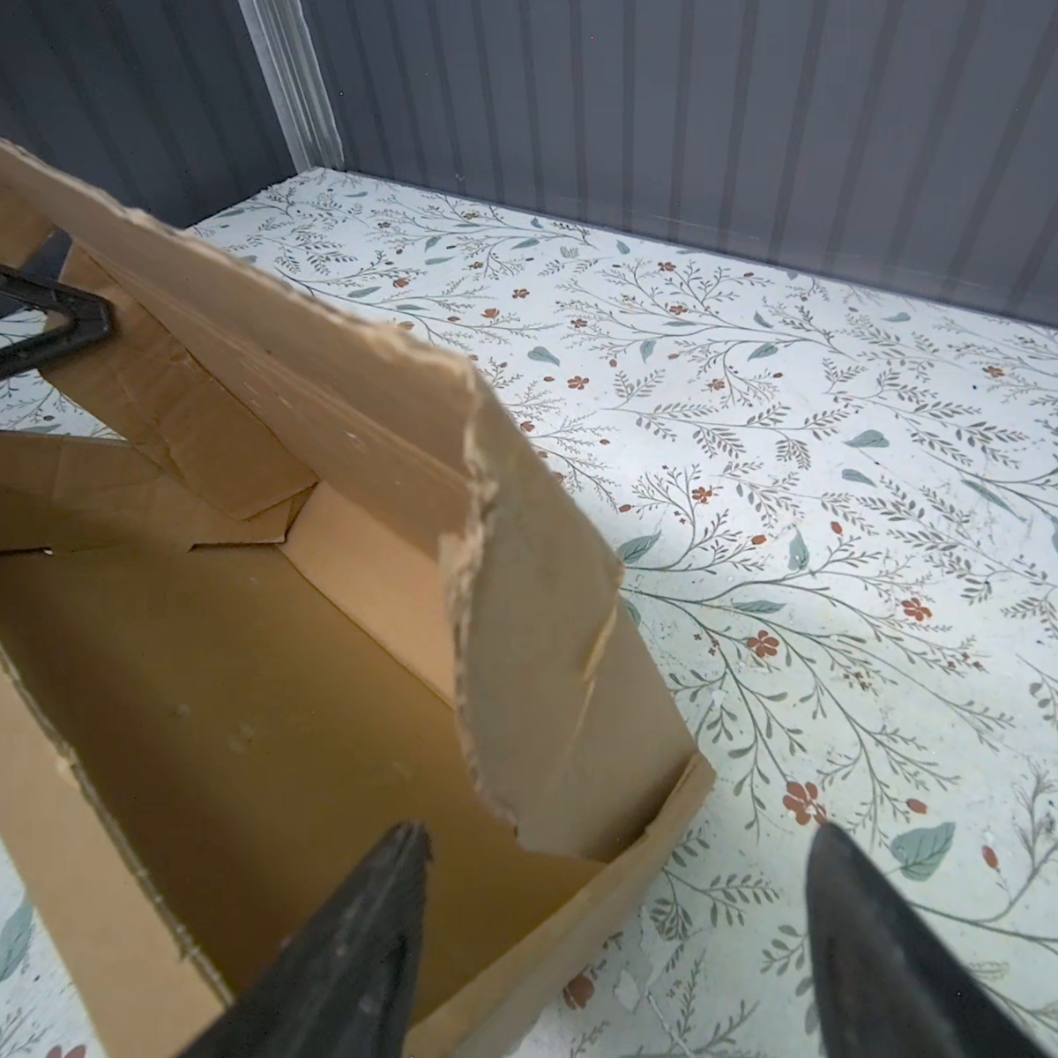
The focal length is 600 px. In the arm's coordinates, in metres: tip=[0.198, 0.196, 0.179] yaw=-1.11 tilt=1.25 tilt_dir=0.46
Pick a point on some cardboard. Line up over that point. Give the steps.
Cardboard: at (322, 685)
Spot straight below the gripper: (618, 1015)
Gap right in the image: about -0.129 m
Gap up in the image: about 0.105 m
Image right, in the arm's axes = (cos(yaw), sin(yaw)) = (cos(-1.11), sin(-1.11)) = (0.445, -0.896)
Image up, in the arm's axes = (-sin(yaw), cos(yaw)) = (0.896, 0.445)
Move = gap right * image right + gap up * image up = -0.129 * (0.445, -0.896) + 0.105 * (0.896, 0.445) = (0.037, 0.162) m
Goal = tip + move = (0.198, 0.196) + (0.037, 0.162) = (0.235, 0.358) m
Length of the move = sqrt(0.037^2 + 0.162^2) = 0.166 m
Lined up to begin with (within 0.02 m)? 0.166 >= 0.02, so no
